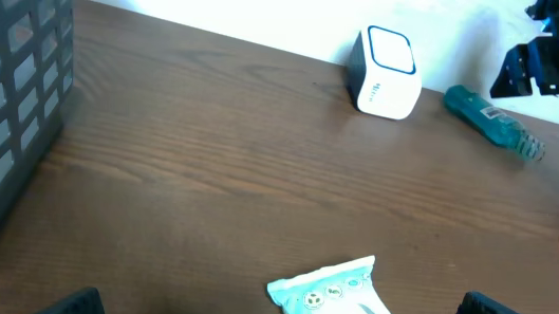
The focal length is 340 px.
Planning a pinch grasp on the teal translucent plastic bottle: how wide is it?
0.051 metres wide.
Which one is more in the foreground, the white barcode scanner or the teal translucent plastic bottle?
The white barcode scanner is the nearer one.
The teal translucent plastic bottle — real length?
I make the teal translucent plastic bottle about 0.189 metres.
